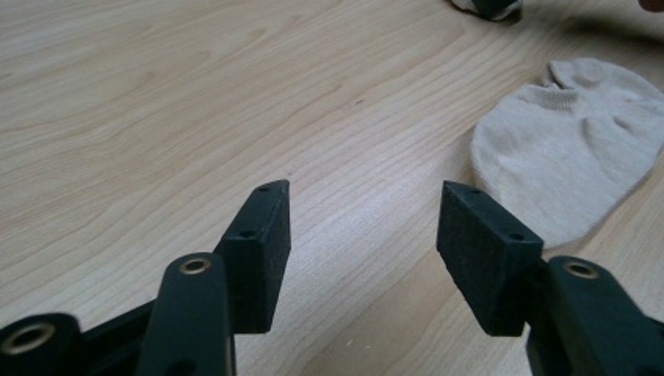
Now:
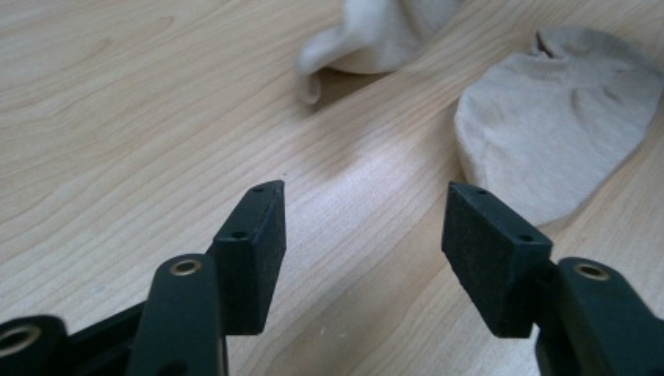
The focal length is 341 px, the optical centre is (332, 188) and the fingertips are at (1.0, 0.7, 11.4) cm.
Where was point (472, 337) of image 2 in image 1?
[489, 352]
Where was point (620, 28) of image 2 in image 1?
[629, 60]
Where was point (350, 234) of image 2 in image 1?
[373, 252]
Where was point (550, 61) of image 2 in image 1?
[561, 92]
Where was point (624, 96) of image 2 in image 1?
[633, 125]
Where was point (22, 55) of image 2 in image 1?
[79, 87]
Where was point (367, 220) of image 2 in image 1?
[389, 239]
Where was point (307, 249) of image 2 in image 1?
[334, 266]
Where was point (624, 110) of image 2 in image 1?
[633, 138]
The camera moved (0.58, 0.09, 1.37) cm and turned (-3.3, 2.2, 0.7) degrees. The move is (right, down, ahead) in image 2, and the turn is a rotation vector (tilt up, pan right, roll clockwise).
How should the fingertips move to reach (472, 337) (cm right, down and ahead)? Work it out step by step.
In image 1: (489, 352)
Lens distortion: small
With the camera's turn undone = (489, 352) rotated by (3.3, -2.2, -0.7) degrees = (472, 324)
Parallax in y = 324 − 337 = -13 px
Pixels from centre = 324 − 188 = 136 px
Depth = (focal length × move down − pixels from centre × move ahead) / parallax = (341 × 0.09 − 136 × 1.37) / (-13) = (30.69 − 186.32) / (-13) = -155.63 / (-13) = 12.0 cm
Right of the camera = (x − centre x) × depth / focal length = (472 − 332) × 12.0 / 341 = 4.9 cm
Down from the camera = (y − centre y) × depth / focal length = (337 − 188) × 12.0 / 341 = 5.2 cm
Offset = (right, down, depth) − fingertips = (4.9, 5.2, 12.0) − (1.0, 0.7, 11.4) = (3.9, 4.5, 0.6) cm
Between the fingers? no
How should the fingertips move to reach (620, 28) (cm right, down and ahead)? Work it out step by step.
In image 1: (629, 60)
Lens distortion: small
With the camera's turn undone = (629, 60) rotated by (3.3, -2.2, -0.7) degrees = (612, 38)
Parallax in y = 38 − 28 = 10 px
Pixels from centre = 38 − 188 = -150 px
Depth = (focal length × move down − pixels from centre × move ahead) / parallax = (341 × 0.09 − (-150) × 1.37) / 10 = (30.69 − (-205.5)) / 10 = 236.19 / 10 = 23.6 cm
Right of the camera ≈ 20.1 cm
Down from the camera ≈ -11.2 cm
Offset = (right, down, depth) − fingertips = (20.1, -11.2, 23.6) − (1.0, 0.7, 11.4) = (19.1, -11.9, 12.2) cm
Between the fingers? no
